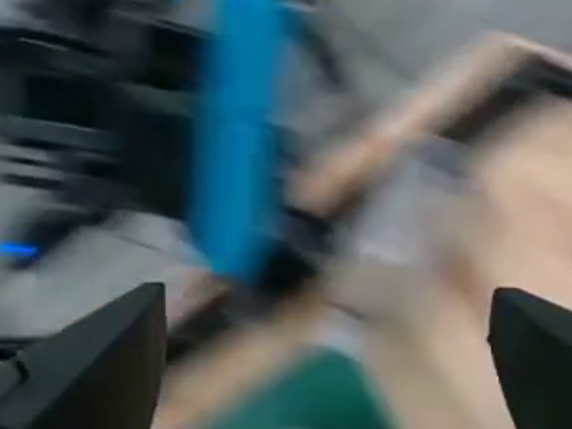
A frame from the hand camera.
measured depth of the point at (89, 377) (inches) = 2.9
the point at (486, 8) z distance from camera (inches) = 104.1
the point at (89, 377) ↔ the point at (548, 294) distance (inches) = 19.1
nearer the camera, the point at (392, 211) or the point at (72, 136) = point at (72, 136)
distance the point at (486, 8) to the point at (392, 211) (inches) = 93.8
